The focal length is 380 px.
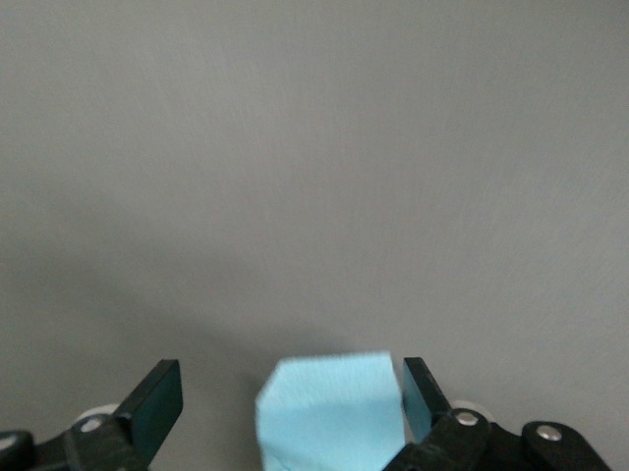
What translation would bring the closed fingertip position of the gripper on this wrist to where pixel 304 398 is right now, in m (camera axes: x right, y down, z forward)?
(0.004, 0.016, 0.021)

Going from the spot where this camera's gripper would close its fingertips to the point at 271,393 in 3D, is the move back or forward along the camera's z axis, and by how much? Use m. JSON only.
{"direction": "forward", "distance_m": 0.025}

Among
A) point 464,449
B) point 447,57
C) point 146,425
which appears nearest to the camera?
point 464,449

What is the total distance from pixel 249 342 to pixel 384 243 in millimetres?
91

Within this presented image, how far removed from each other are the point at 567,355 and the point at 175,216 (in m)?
0.220

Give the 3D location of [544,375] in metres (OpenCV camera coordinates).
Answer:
(0.116, 0.069, 0.193)

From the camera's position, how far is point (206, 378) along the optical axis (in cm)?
21.1

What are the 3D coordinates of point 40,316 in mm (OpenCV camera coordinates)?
(-161, 45, 219)

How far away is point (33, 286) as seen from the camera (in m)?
0.220

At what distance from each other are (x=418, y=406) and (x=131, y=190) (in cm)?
18.5

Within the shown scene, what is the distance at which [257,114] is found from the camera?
21.0cm

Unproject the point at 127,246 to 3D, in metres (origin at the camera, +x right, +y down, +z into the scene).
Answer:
(-0.108, 0.004, 0.215)

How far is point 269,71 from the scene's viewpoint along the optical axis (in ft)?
0.690

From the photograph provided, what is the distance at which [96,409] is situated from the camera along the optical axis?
0.213 metres

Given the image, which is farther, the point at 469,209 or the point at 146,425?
the point at 469,209

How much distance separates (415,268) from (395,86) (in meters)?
0.099

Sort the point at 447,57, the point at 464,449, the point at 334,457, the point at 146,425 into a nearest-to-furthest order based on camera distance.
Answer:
the point at 464,449 < the point at 146,425 < the point at 334,457 < the point at 447,57

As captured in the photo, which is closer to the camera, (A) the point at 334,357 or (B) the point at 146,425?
(B) the point at 146,425

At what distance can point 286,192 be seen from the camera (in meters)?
0.207

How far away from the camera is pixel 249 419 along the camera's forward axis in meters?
0.209

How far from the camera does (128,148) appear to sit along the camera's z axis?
8.52 inches

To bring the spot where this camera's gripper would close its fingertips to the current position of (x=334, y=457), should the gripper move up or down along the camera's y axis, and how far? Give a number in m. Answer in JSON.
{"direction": "down", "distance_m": 0.043}

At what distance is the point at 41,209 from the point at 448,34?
0.824 ft

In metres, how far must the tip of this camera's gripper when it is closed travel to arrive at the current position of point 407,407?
0.049

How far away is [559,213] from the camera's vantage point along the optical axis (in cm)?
19.4

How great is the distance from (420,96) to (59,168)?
0.688 feet

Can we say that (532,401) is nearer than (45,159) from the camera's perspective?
Yes
